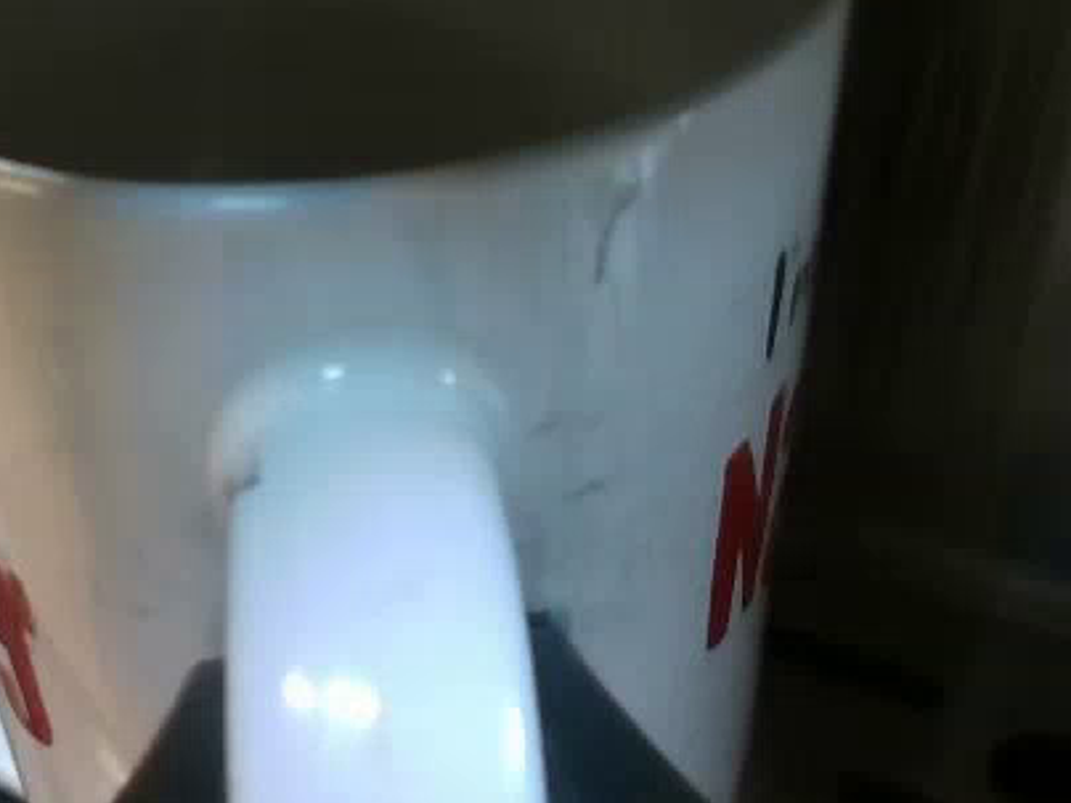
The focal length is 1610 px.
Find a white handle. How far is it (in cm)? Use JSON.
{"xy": [377, 634], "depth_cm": 8.7}
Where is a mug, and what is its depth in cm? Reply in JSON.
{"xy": [298, 237], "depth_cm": 9.8}
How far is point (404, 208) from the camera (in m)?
0.098
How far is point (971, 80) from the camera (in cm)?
15.0
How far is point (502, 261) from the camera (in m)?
0.102
